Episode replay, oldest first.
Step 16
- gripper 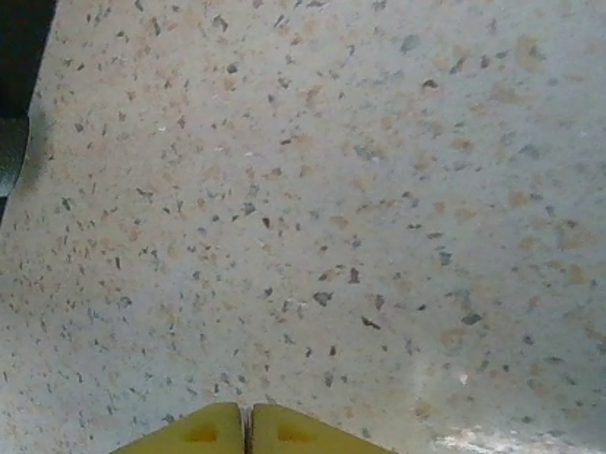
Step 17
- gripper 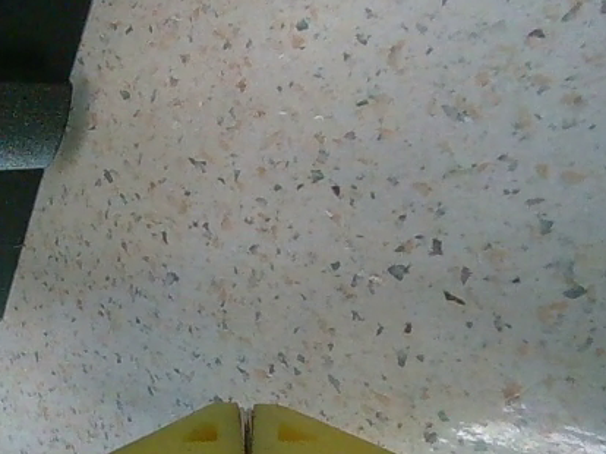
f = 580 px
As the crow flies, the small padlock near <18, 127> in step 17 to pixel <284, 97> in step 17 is 8.2cm.
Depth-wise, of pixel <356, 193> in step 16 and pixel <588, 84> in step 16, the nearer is pixel <588, 84> in step 16.
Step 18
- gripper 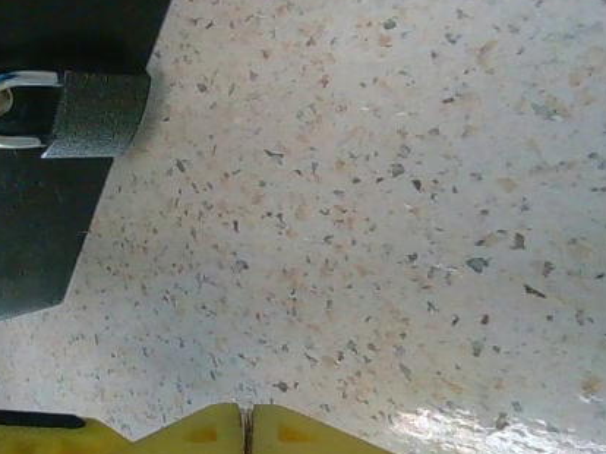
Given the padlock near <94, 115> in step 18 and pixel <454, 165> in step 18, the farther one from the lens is the padlock near <94, 115> in step 18.
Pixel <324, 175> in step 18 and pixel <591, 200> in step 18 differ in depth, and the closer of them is pixel <591, 200> in step 18.
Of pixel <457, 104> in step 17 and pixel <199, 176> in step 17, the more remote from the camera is pixel <199, 176> in step 17.
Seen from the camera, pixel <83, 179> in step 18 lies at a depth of 20.0cm.
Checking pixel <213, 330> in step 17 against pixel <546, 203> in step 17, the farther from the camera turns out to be pixel <213, 330> in step 17.
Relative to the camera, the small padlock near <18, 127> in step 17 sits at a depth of 15.5cm.
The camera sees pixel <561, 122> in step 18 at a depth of 10.9cm.
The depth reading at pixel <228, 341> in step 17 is 15.2cm.
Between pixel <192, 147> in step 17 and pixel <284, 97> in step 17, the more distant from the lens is pixel <192, 147> in step 17.
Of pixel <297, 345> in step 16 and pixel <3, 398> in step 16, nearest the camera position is pixel <297, 345> in step 16.
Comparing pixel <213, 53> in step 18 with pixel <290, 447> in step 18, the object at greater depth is pixel <213, 53> in step 18.
